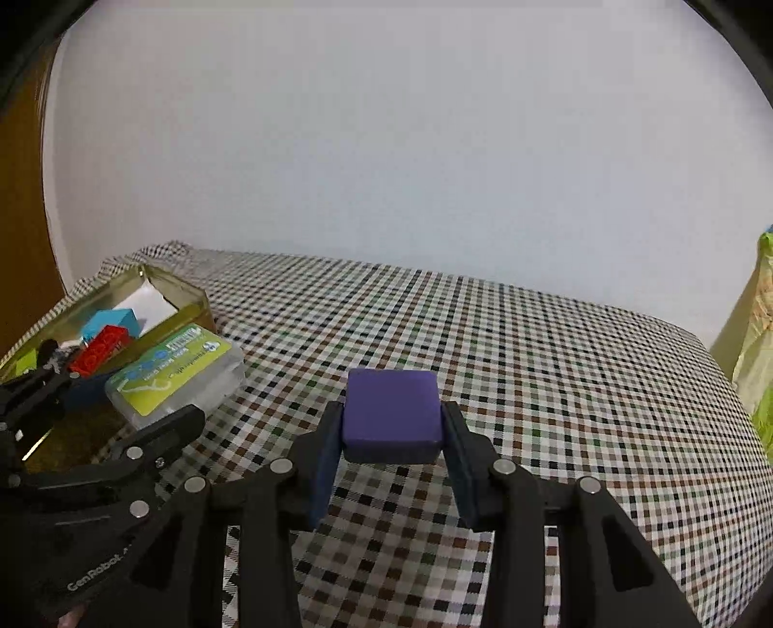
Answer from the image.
### Determine whether the purple block is narrower than 1.6 cm. Answer yes or no.
no

### In terms of depth, which comes first from the camera: the checked cloth or the purple block?
purple block

